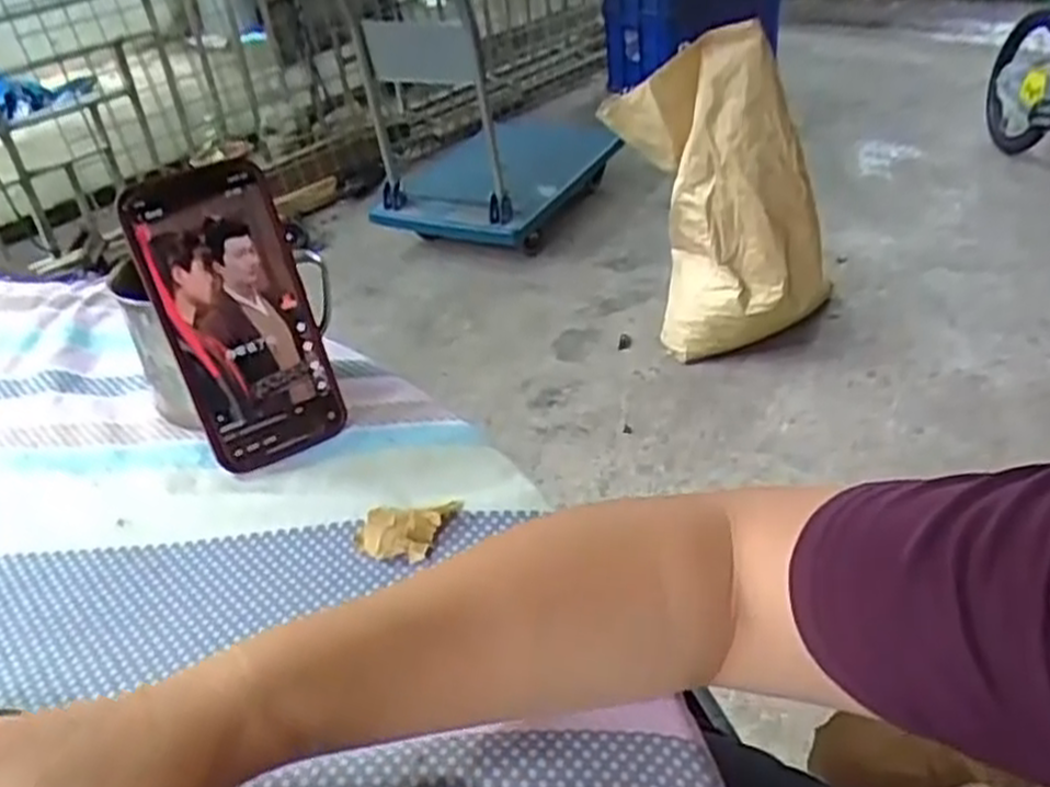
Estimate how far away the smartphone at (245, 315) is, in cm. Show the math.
Edge pixels: (181, 171), (289, 456)
True size across the view: about 16.4 cm
Size in the image = sqrt((289 - 181)^2 + (456 - 171)^2) = 305 px
Focal length: about 880 px
Depth = focal length * true size / size in the image = 880 * 16.4 / 305 = 47.3 cm
